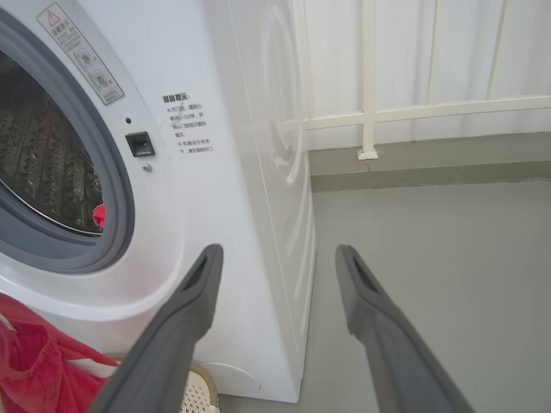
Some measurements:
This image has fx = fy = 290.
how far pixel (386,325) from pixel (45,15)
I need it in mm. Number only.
322
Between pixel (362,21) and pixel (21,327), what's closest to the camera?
pixel (21,327)
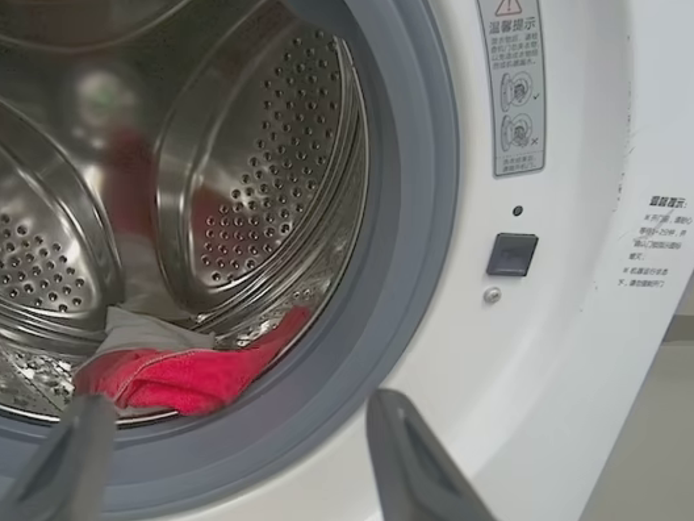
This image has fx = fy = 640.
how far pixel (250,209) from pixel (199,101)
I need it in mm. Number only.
124
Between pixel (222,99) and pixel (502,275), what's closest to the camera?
pixel (502,275)
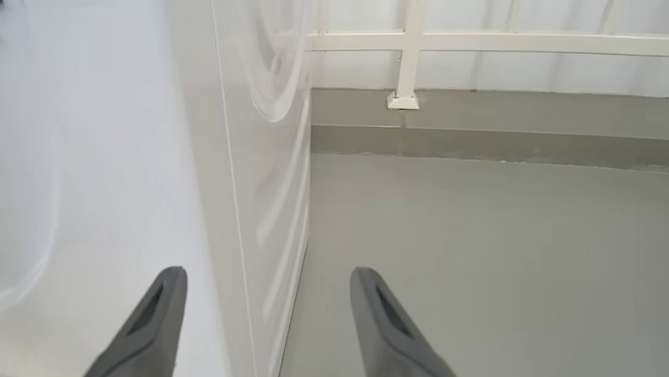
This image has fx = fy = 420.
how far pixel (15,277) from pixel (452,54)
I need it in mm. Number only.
1204
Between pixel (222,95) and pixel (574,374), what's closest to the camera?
pixel (222,95)
